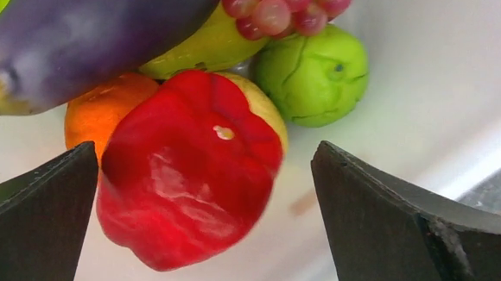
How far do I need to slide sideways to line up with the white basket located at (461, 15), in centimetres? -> 12.2 centimetres to the right.
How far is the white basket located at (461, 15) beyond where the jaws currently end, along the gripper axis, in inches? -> 2.5 inches.
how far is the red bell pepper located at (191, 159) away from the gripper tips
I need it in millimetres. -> 15 millimetres.
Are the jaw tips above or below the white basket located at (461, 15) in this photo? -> Below.
